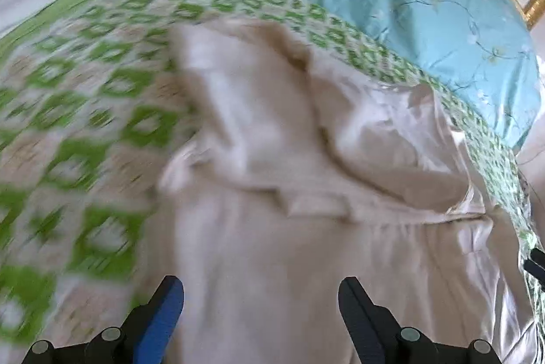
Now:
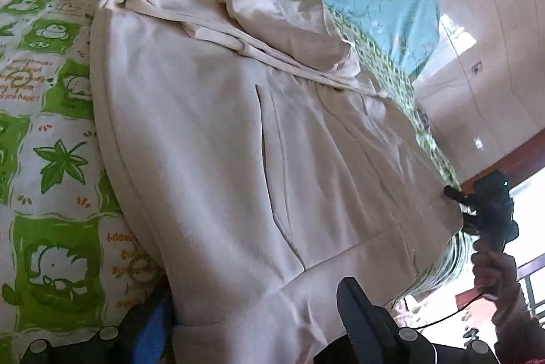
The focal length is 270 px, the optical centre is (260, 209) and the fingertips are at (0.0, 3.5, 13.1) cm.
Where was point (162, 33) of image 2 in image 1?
[248, 217]
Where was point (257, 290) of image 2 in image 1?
out of view
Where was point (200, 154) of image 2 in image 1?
out of view
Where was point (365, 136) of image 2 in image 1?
[465, 295]
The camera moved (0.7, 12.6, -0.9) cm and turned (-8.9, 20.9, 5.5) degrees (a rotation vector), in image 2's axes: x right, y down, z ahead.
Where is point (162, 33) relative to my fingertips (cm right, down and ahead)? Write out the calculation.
Same point in image 1: (248, 217)
Lens distortion: too large to triangulate
Depth by eye ≈ 17.0 cm
Right of the camera ≈ -7.8 cm
Down from the camera ≈ -13.8 cm
Offset = (right, down, depth) - fingertips = (-7.8, -13.8, 17.0) - (0.0, 3.5, 13.1) = (-7.8, -17.3, 3.9) cm
If I closed now, would that point be between the fingertips? no
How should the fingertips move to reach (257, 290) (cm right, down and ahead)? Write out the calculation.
Same point in image 1: out of view, so can't triangulate
Depth by eye ≈ 11.9 cm
Right of the camera = (x - centre x) * depth / focal length = (257 - 260) * 11.9 / 270 = -0.1 cm
Down from the camera = (y - centre y) * depth / focal length = (290 - 209) * 11.9 / 270 = 3.6 cm
Offset = (right, down, depth) - fingertips = (-0.1, 3.6, 11.9) - (0.0, 3.5, 13.1) = (-0.1, 0.1, -1.2) cm
If I closed now, would that point be between the fingertips? yes
